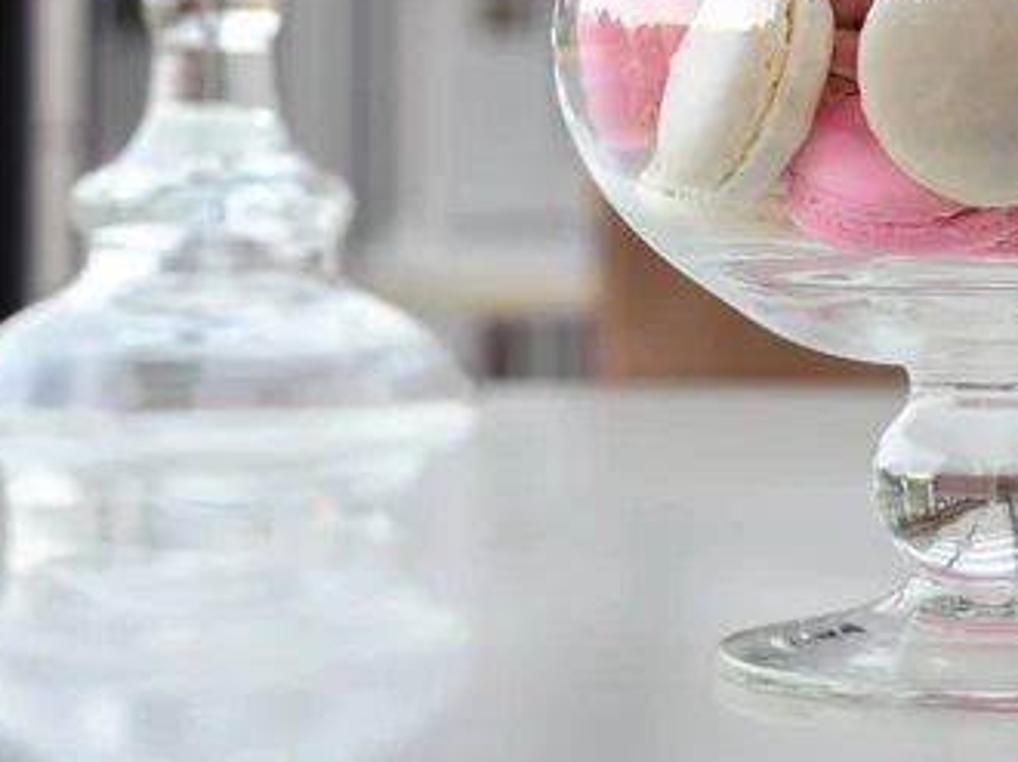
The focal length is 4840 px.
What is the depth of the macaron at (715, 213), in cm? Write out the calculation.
Edge pixels: (636, 201), (789, 216)
Physical size ≈ 2.5 cm
Apparent size = √((789 - 636)² + (216 - 201)²) = 154 px
Distance = focal length · physical size / apparent size = 4840 · 2.5 / 154 = 78.6 cm
